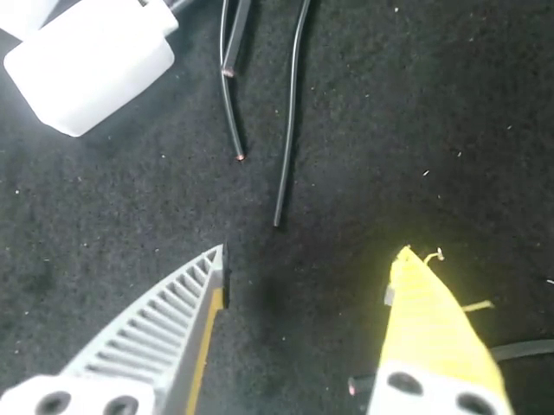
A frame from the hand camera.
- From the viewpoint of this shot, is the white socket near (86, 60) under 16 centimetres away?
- yes
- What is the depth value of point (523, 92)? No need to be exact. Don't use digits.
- fourteen centimetres
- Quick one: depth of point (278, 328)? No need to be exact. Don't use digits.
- fourteen centimetres
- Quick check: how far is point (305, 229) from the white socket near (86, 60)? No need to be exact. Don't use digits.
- nine centimetres
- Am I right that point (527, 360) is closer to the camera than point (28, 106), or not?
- yes
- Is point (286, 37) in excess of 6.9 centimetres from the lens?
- yes
